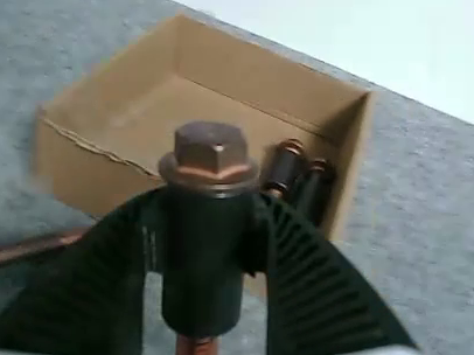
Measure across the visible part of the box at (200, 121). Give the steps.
Physical size: about 17.0 cm
Endpoints: (46, 105), (366, 139)
Apparent size = sqrt((366 - 46)^2 + (139 - 105)^2) = 322 px
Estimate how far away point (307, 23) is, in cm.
47.2
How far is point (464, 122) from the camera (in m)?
0.453
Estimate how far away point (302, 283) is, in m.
0.094
